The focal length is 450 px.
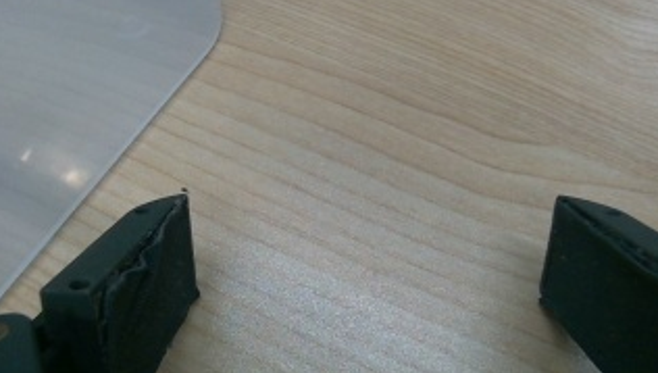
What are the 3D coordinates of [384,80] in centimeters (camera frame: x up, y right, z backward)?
(3.1, 1.6, -13.4)

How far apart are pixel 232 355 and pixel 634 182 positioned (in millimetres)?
110

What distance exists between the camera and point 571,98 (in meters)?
0.131

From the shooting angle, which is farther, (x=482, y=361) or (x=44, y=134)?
(x=44, y=134)

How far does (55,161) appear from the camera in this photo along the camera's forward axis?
119mm

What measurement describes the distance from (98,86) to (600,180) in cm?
14.2

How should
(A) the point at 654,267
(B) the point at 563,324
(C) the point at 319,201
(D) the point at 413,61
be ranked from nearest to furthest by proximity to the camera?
1. (A) the point at 654,267
2. (B) the point at 563,324
3. (C) the point at 319,201
4. (D) the point at 413,61

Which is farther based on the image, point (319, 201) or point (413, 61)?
point (413, 61)

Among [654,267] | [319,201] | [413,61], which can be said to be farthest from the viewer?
[413,61]

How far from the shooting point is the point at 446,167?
0.393 feet

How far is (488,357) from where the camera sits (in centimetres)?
9.7

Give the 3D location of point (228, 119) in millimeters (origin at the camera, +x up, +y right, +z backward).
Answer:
(19, -28, -127)

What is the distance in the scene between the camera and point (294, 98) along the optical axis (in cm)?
13.1

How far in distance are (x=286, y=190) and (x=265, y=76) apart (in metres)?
0.039

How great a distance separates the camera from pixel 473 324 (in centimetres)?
10.0

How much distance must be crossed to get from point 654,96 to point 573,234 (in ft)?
0.268

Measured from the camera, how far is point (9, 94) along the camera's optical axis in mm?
129

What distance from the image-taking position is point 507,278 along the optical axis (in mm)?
105

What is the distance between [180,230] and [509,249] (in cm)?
7.6

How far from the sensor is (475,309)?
0.334ft

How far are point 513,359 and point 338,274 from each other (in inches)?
1.65

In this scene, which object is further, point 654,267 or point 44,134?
point 44,134

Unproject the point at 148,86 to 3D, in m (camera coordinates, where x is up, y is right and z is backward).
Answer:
(0.029, -0.052, -0.132)
